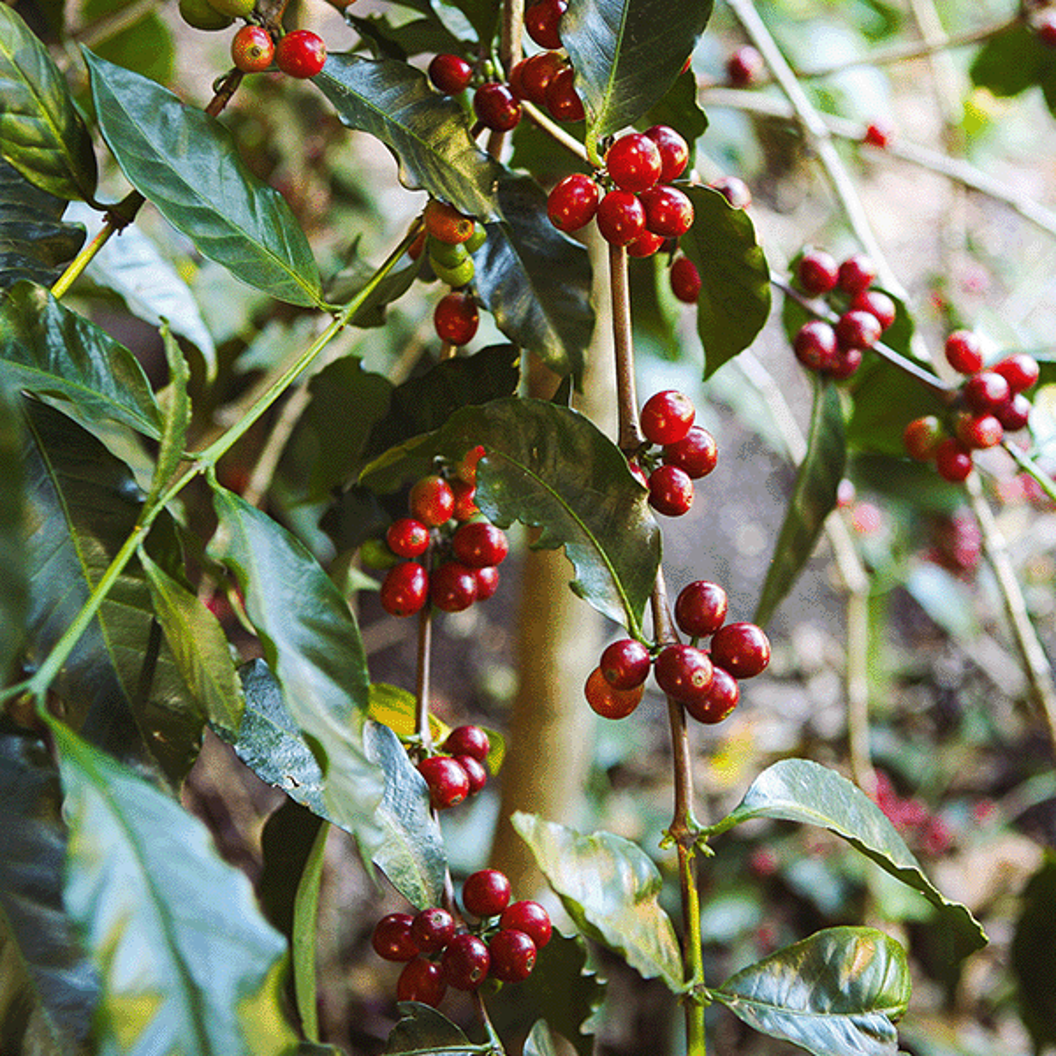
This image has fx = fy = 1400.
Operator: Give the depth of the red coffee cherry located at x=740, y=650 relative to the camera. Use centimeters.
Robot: 34.0 centimeters.
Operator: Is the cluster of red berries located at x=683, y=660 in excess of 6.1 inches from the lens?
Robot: yes
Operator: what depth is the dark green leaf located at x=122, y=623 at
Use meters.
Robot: 0.310 meters.
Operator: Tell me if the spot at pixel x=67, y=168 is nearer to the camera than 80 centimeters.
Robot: yes
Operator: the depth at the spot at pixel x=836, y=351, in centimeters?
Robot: Maybe 43.6 centimeters.
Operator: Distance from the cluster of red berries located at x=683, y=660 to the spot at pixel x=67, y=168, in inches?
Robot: 7.3 inches
